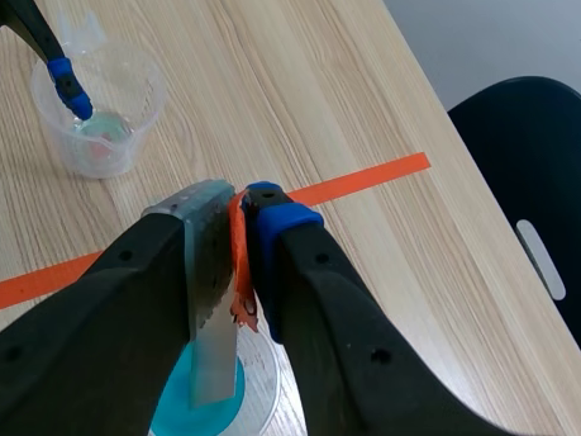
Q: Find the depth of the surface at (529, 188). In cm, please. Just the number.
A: 60.5
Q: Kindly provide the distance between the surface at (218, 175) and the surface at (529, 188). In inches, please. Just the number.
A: 15.3
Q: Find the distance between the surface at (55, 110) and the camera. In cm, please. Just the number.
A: 37.9
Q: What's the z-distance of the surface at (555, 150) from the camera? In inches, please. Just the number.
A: 22.8
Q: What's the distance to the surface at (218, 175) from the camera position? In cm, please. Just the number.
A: 46.3
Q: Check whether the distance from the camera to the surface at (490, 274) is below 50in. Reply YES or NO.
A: YES.
